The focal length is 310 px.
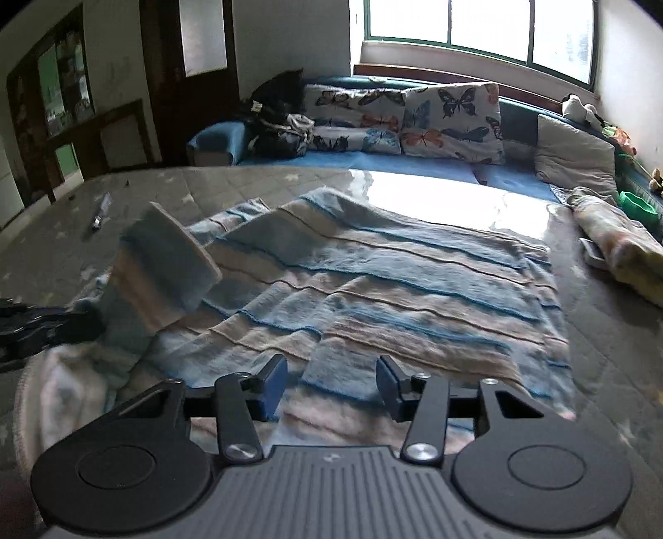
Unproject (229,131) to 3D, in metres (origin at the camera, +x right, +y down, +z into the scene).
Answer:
(-0.466, -0.714, 1.237)

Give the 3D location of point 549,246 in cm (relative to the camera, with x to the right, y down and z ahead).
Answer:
(25.0, -4.6, 28.6)

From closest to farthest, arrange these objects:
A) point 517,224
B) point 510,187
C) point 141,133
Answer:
1. point 517,224
2. point 510,187
3. point 141,133

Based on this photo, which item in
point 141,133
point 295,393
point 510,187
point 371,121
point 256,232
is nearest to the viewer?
point 295,393

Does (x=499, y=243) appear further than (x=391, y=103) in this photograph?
No

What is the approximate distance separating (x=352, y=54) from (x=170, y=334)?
6.757 feet

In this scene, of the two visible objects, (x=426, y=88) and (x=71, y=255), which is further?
(x=426, y=88)

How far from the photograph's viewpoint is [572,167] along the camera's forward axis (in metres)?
1.276

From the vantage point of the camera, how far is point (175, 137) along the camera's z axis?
2272mm

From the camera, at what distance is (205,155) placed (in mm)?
1233

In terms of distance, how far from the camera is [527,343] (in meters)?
0.186

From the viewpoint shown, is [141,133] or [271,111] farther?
[141,133]

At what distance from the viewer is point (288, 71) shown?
153.2cm

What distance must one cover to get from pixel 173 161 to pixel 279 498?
2.916 m

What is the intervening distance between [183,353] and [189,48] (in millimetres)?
2883

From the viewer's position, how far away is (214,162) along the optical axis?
4.086 feet

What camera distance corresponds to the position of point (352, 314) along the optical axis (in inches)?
8.46

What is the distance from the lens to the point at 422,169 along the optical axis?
1.297 metres

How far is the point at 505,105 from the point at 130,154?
3.040 m

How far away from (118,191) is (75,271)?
0.821ft

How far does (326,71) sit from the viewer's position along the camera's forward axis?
63.11 inches

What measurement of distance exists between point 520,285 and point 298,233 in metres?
0.201

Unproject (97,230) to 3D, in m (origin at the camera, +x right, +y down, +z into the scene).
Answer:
(-0.336, -0.081, 0.344)
